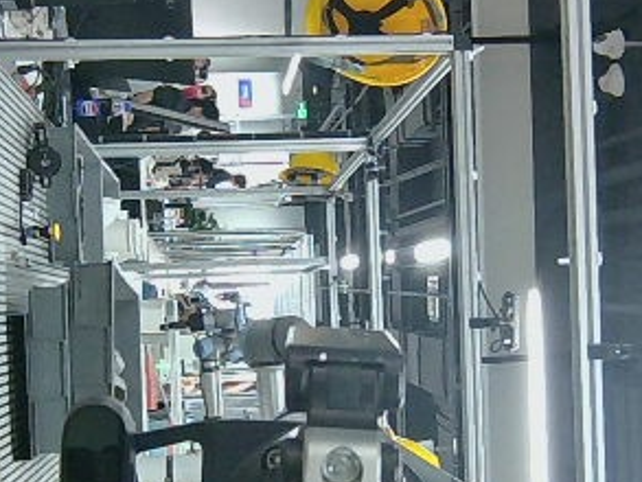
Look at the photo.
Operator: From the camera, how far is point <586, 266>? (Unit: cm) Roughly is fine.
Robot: 132 cm
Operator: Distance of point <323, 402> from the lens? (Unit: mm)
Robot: 295 mm
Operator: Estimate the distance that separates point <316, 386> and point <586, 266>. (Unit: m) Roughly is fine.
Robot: 1.08 m
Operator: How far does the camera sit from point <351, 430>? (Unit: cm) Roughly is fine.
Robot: 29 cm
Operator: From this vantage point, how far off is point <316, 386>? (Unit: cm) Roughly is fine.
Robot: 30 cm
